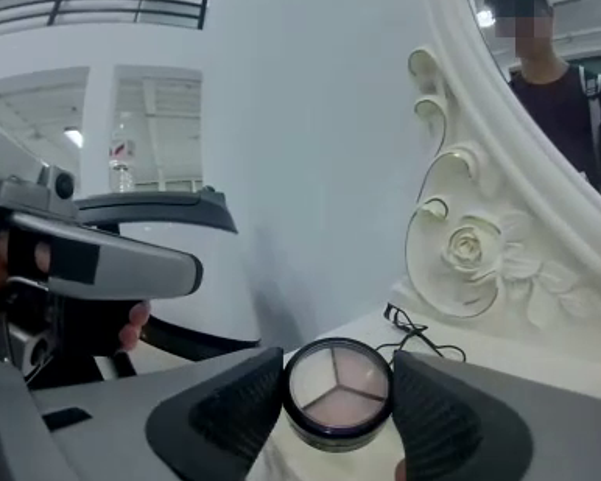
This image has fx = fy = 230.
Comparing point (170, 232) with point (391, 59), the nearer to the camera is point (391, 59).
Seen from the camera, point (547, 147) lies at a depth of 0.12 meters.
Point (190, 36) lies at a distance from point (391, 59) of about 2.49 meters.
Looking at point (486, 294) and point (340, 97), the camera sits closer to point (486, 294).
